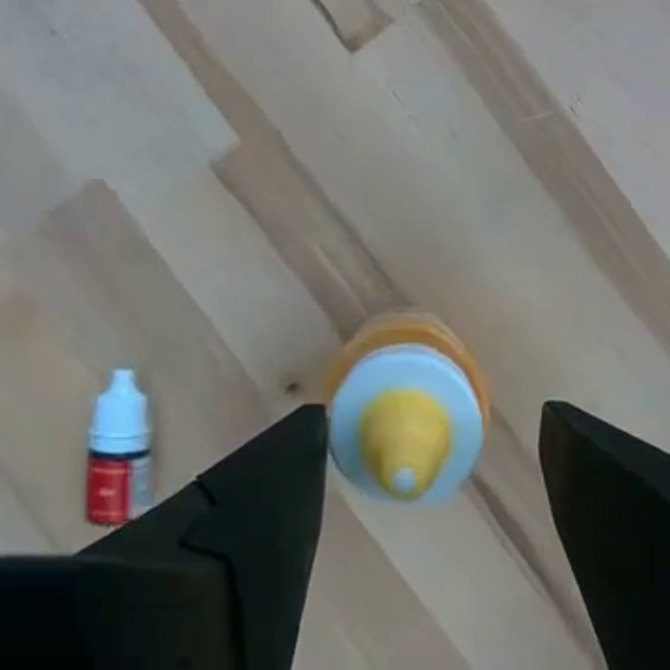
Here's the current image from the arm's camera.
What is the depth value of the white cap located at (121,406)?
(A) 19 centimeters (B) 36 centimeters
(A)
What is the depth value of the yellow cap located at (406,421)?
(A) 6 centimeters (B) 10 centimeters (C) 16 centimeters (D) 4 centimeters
(B)
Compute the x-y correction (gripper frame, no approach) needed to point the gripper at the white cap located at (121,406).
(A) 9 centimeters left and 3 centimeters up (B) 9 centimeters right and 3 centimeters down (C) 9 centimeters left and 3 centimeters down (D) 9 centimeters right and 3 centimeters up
(C)
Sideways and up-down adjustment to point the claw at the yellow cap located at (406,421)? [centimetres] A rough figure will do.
1 centimeter left, 1 centimeter up.
